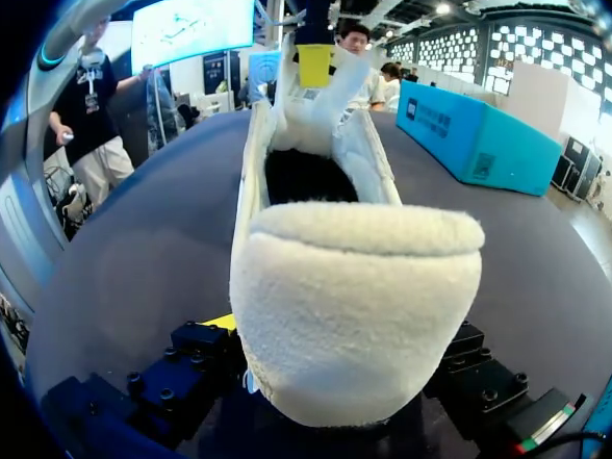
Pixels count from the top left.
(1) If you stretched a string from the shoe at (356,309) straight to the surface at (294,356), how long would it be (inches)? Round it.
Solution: about 1 inch
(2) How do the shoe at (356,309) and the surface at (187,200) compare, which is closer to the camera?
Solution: the shoe at (356,309)
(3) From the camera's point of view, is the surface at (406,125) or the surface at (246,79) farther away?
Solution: the surface at (246,79)
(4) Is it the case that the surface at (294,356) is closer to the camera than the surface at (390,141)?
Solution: yes
